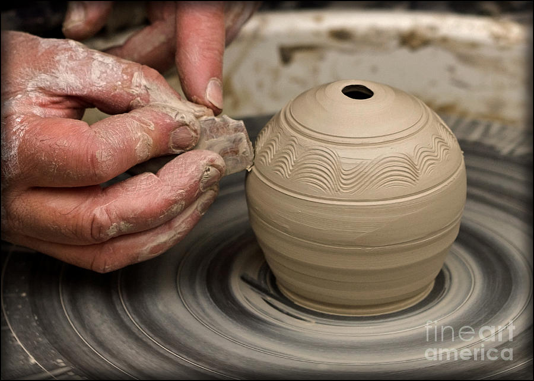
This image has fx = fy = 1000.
Question: What's the z-distance of pixel x=473, y=281 from the camera?
Answer: Looks like 436mm.

Question: For this image, determine the depth of the clay pot at x=356, y=197.
Answer: Somewhere near 382mm.

Question: please estimate depth for pixel x=40, y=76
Answer: Roughly 417mm.

